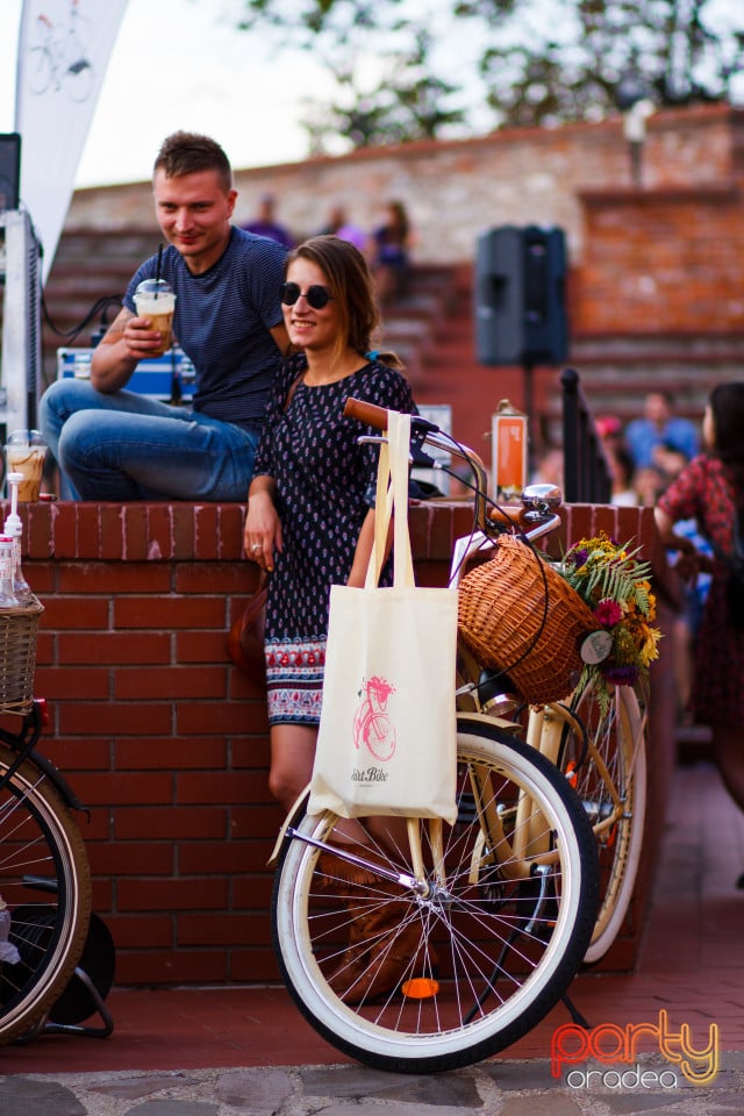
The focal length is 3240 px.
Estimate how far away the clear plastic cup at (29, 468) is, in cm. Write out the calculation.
Endpoints: (26, 429), (26, 503)
True size ≈ 21.1 cm
Apparent size = 503 - 429 = 74 px
Distance = focal length · true size / apparent size = 3240 · 21.1 / 74 = 923.8 cm
